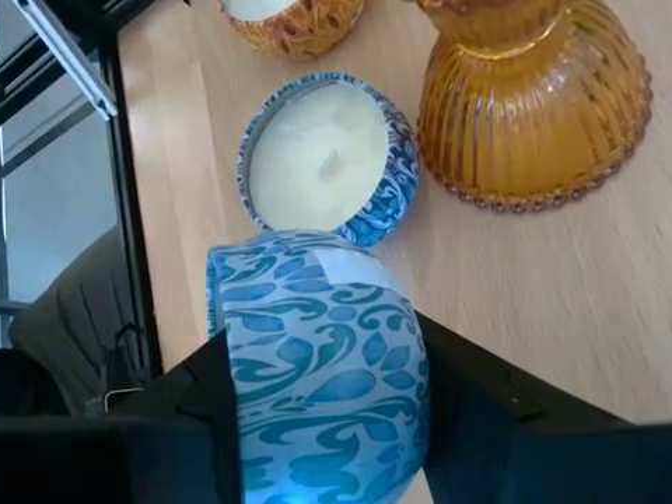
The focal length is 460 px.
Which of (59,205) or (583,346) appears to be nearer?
(583,346)

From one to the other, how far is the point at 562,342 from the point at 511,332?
0.046ft

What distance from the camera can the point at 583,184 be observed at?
14.2 centimetres

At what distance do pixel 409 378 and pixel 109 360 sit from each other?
0.368 meters

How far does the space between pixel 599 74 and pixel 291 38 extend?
0.105 metres

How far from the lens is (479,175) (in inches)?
5.72

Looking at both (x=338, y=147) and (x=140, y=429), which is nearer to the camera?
(x=140, y=429)

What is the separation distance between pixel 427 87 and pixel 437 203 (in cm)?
4.1

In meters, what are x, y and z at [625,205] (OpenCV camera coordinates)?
(0.085, -0.014, 0.142)

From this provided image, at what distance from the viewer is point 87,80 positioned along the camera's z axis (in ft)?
1.494

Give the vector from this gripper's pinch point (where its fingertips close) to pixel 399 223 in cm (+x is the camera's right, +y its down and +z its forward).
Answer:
(2.1, -2.8, 4.5)

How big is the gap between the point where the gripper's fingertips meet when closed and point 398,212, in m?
0.053

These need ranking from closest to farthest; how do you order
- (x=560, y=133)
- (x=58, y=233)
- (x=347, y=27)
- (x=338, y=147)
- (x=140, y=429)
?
1. (x=140, y=429)
2. (x=560, y=133)
3. (x=338, y=147)
4. (x=347, y=27)
5. (x=58, y=233)

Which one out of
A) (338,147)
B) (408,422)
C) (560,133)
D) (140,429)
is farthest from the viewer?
(338,147)

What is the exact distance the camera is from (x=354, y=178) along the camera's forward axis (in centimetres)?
14.7

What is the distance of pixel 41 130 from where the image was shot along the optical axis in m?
1.931

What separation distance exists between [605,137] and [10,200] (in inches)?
95.34

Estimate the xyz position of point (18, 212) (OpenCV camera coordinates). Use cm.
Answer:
(-143.0, -18.0, 191.1)

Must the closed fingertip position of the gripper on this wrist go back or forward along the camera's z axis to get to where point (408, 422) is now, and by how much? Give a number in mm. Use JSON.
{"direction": "back", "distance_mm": 30}

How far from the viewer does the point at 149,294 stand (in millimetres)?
415

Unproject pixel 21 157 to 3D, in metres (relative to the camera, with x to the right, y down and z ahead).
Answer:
(-1.459, -0.439, 1.967)

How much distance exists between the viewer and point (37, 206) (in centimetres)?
184.7

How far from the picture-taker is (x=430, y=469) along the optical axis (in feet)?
0.288

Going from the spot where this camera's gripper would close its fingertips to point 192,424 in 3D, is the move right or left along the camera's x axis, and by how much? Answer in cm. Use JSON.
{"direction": "left", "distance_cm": 1.7}

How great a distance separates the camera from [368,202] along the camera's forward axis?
13.8 centimetres

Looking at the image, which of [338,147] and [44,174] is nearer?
[338,147]

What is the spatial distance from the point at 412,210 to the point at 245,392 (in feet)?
0.365
